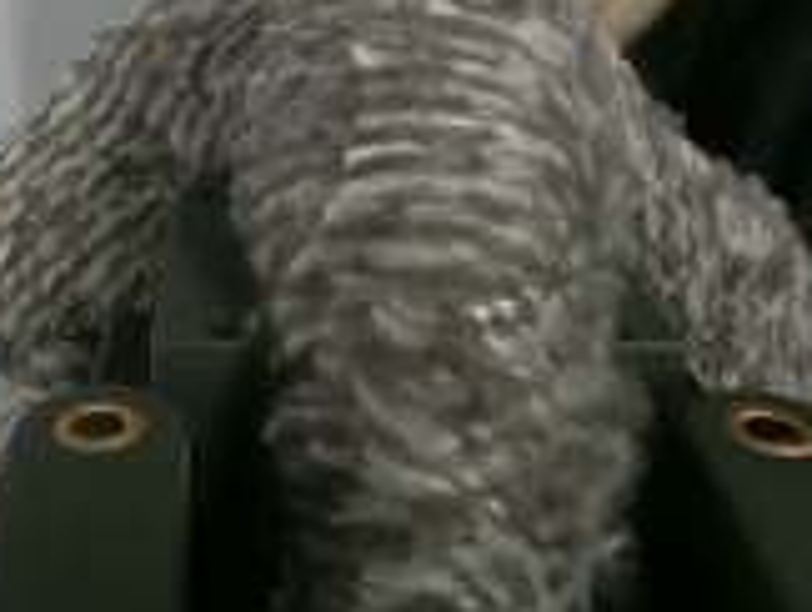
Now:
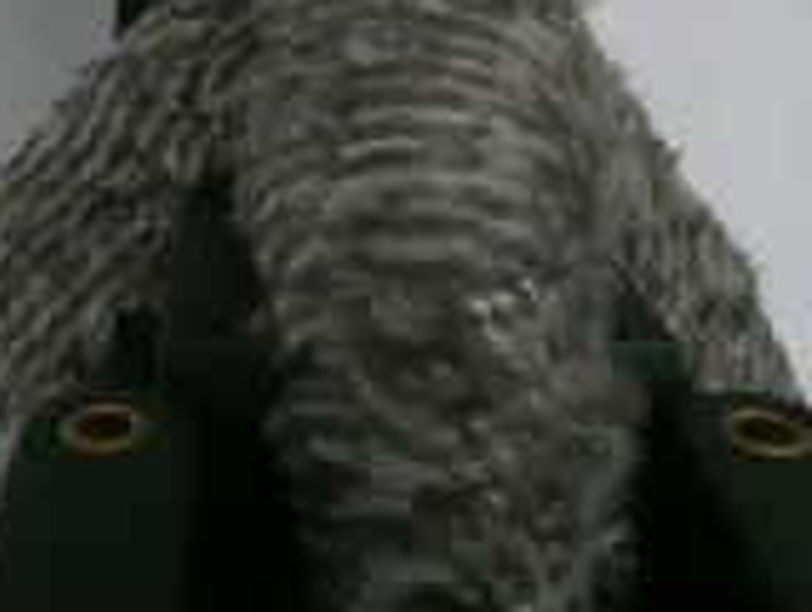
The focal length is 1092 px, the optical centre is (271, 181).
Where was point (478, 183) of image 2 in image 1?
moved
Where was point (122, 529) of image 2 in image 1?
on the gripper
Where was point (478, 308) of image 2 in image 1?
moved
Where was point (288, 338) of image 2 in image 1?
on the gripper
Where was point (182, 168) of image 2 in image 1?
moved
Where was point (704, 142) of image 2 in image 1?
out of view
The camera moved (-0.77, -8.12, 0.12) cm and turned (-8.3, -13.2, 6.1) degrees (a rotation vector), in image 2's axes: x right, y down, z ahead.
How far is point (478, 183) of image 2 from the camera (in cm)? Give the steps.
In image 1: it moved, so can't triangulate
Estimated depth ≈ 7.1 cm
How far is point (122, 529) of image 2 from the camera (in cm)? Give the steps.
In image 1: it moves with the camera, so can't triangulate
Estimated depth ≈ 6.0 cm
